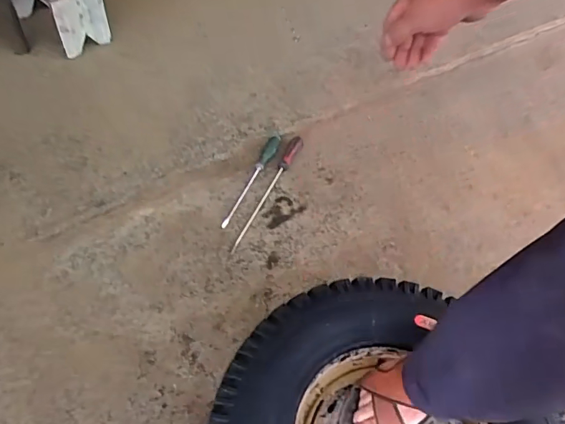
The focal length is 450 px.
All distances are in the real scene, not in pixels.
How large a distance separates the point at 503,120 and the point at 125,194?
1.14m

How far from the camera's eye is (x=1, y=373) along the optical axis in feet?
2.70

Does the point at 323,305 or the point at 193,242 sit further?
the point at 193,242

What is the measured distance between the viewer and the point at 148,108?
47.28 inches

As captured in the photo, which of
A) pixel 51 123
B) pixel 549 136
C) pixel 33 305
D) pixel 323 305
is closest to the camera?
pixel 323 305

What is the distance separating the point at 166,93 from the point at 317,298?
76.0cm

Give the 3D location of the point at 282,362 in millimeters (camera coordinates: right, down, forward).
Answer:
(0, 238, 714)

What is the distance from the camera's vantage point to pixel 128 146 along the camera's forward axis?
45.24 inches

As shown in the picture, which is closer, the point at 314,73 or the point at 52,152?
the point at 52,152

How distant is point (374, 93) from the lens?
140.2cm

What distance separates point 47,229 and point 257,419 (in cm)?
65.4

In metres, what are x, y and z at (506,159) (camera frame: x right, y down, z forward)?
(0.640, -0.150, 1.292)

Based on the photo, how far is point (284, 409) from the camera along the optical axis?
26.46 inches

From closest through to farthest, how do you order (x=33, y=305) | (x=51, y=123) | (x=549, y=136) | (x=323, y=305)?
(x=323, y=305) < (x=33, y=305) < (x=51, y=123) < (x=549, y=136)

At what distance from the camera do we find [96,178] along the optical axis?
43.18 inches

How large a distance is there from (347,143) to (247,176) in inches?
12.09

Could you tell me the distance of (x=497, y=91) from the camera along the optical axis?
1507mm

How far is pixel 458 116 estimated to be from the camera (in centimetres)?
139.5

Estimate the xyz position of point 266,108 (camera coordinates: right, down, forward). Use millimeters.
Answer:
(-46, -297, 1300)

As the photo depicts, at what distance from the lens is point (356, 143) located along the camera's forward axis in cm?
127.2

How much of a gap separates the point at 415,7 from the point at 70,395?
808 mm

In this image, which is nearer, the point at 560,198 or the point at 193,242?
the point at 193,242

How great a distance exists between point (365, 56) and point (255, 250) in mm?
794
